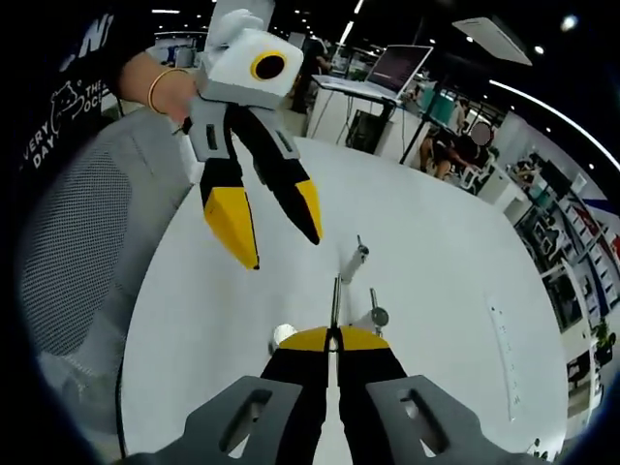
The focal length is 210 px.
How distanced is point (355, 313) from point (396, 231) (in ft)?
0.622

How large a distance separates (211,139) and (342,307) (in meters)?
0.217

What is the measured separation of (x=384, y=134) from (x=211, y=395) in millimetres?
2257

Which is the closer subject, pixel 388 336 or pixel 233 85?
pixel 233 85

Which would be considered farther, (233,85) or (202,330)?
(202,330)

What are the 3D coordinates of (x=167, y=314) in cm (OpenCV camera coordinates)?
(-17.0, 8.4, 16.7)

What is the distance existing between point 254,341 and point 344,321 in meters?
0.104

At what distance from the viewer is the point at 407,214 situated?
41.0 cm

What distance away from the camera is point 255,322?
19.7cm

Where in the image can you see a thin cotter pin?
(334, 299)

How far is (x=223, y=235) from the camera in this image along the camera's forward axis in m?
0.104

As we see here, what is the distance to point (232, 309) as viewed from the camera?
0.650 ft

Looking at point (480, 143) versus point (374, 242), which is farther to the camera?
point (480, 143)

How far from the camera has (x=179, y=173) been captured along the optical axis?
0.945ft

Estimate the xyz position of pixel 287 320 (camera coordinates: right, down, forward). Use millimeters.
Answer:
(-38, 89, 209)

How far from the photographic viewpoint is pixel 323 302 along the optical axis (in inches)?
9.22

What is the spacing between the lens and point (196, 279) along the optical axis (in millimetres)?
206

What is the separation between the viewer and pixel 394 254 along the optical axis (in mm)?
320
